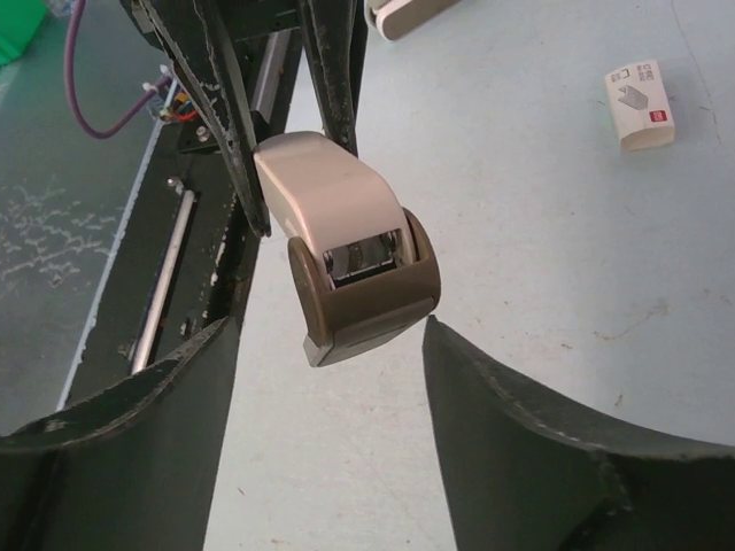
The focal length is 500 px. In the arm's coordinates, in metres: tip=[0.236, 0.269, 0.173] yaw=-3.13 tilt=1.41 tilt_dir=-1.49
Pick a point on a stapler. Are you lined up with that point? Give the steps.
Stapler: at (348, 230)
Where the gripper would land, going straight down: (435, 433)
Offset right in the image ~ 0.024 m (measured parallel to the ground, though from here the point appears left of the landing spot)
Offset up in the image ~ 0.000 m
Image right, in the arm's axes = (cos(yaw), sin(yaw)) = (cos(-3.13), sin(-3.13)) = (-1.000, -0.012)
Image up, in the arm's axes = (-sin(yaw), cos(yaw)) = (0.012, -1.000)
Move = offset right * image right + offset up * image up = 0.024 * (-1.000, -0.012) + 0.000 * (0.012, -1.000) = (-0.024, 0.000) m
Target = tip + move = (0.236, 0.269) + (-0.024, 0.000) = (0.212, 0.269) m
Length of the move = sqrt((-0.024)**2 + 0.000**2) = 0.024 m
Lined up (within 0.02 m)? 0.024 >= 0.02, so no
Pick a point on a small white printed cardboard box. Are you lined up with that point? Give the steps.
Small white printed cardboard box: at (640, 106)
Where the gripper would land, going straight down: (435, 433)
Offset right in the image ~ 0.149 m
Offset up in the image ~ 0.177 m
Image right, in the arm's axes = (cos(yaw), sin(yaw)) = (cos(-3.13), sin(-3.13)) = (-1.000, -0.012)
Image up, in the arm's axes = (-sin(yaw), cos(yaw)) = (0.012, -1.000)
Move = offset right * image right + offset up * image up = 0.149 * (-1.000, -0.012) + 0.177 * (0.012, -1.000) = (-0.147, -0.179) m
Target = tip + move = (0.236, 0.269) + (-0.147, -0.179) = (0.089, 0.090) m
Length of the move = sqrt((-0.147)**2 + (-0.179)**2) = 0.232 m
Lined up (within 0.02 m)? 0.232 >= 0.02, so no
